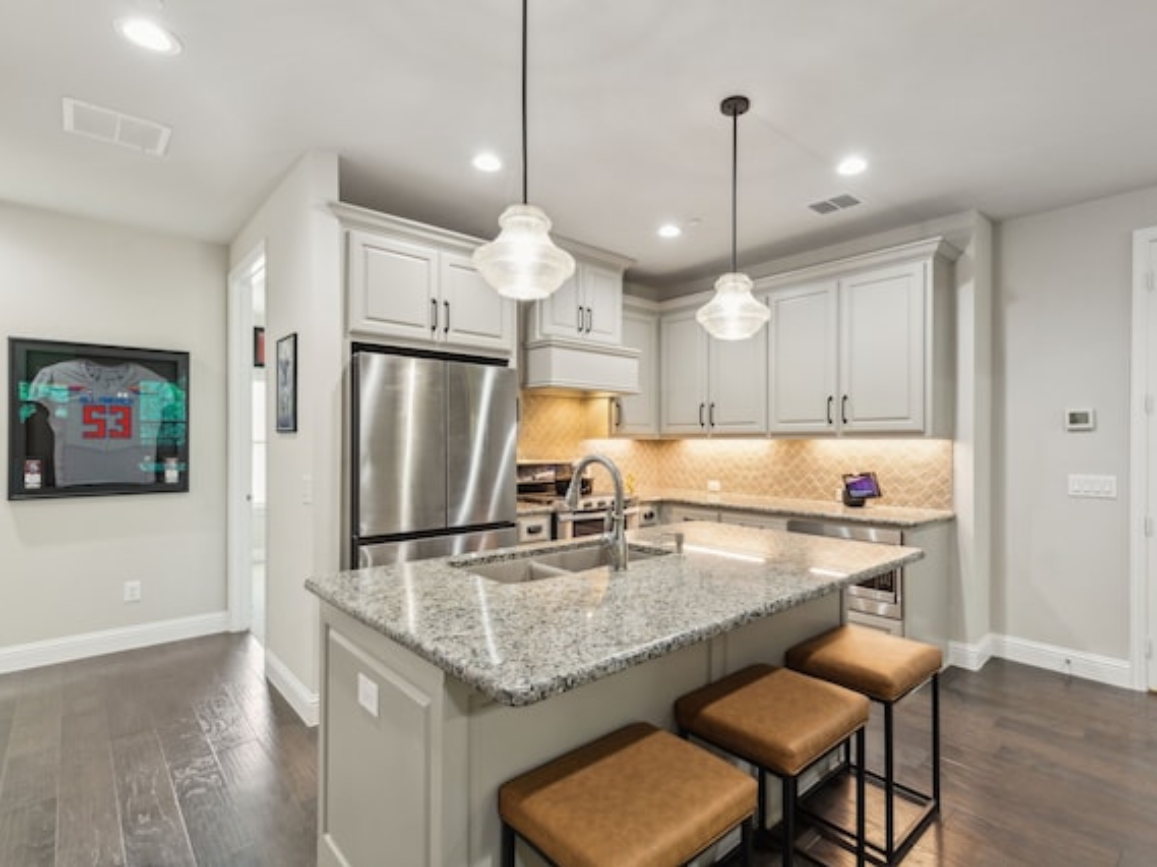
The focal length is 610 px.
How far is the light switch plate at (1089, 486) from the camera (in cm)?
359.6
